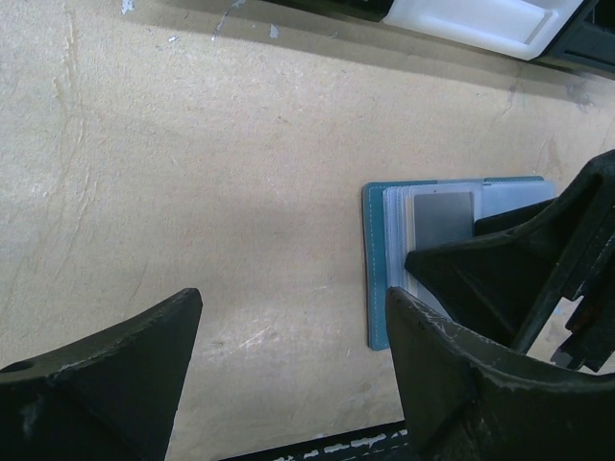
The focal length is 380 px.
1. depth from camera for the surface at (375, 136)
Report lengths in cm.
22.9
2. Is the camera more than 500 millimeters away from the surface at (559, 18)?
No.
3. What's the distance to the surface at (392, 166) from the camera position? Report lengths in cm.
23.5
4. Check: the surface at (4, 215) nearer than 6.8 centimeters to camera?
No.
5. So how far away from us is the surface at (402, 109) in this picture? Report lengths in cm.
23.6
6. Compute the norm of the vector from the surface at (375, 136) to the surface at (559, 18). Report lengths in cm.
13.3
